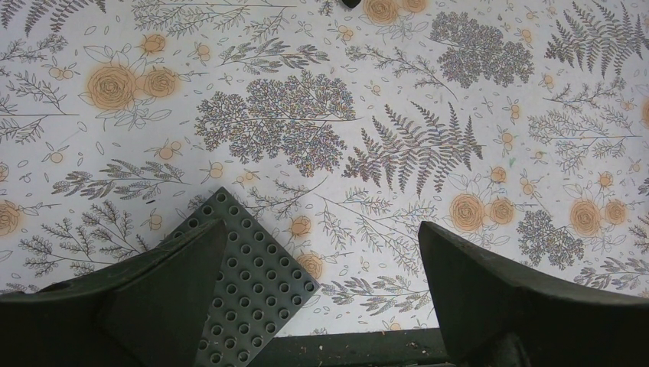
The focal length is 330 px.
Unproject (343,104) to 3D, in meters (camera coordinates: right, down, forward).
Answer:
(0.017, -0.084, 0.333)

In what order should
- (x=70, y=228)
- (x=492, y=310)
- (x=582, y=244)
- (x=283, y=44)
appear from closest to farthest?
(x=492, y=310), (x=70, y=228), (x=283, y=44), (x=582, y=244)

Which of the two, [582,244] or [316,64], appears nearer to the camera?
[316,64]

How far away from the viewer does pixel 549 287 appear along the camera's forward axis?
74mm

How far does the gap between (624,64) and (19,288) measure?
675 mm

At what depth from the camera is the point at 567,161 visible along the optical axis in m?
0.37

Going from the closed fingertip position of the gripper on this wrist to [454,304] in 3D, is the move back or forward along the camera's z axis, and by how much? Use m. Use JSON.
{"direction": "back", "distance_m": 0.041}

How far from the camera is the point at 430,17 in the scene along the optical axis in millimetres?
363

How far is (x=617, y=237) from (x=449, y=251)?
1.278ft

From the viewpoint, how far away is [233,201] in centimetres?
29.5

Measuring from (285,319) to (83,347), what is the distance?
0.24m

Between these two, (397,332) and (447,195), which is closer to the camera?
(397,332)

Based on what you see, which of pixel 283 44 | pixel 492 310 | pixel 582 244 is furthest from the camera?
pixel 582 244

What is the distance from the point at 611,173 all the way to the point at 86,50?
1.864 feet

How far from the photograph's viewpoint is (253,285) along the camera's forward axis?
0.940ft

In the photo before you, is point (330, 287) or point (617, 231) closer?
point (330, 287)

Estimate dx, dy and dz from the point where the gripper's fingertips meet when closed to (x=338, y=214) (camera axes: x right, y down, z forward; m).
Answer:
(0.014, 0.008, 0.169)

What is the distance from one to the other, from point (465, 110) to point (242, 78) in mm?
237

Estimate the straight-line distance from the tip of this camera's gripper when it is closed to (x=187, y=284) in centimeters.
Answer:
6.2

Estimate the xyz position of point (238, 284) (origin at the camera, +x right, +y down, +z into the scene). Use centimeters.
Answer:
(-7.7, 8.5, 28.7)

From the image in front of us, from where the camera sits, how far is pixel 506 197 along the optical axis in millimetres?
352

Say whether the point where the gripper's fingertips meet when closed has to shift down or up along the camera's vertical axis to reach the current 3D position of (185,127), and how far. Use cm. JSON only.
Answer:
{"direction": "up", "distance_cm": 7.4}

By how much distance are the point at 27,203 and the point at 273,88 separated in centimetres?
23.4

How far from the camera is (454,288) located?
0.357ft

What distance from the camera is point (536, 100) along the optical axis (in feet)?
1.23

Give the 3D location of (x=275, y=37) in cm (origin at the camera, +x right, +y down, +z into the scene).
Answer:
(-5.0, -15.1, 32.9)

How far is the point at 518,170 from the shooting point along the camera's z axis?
0.36 metres
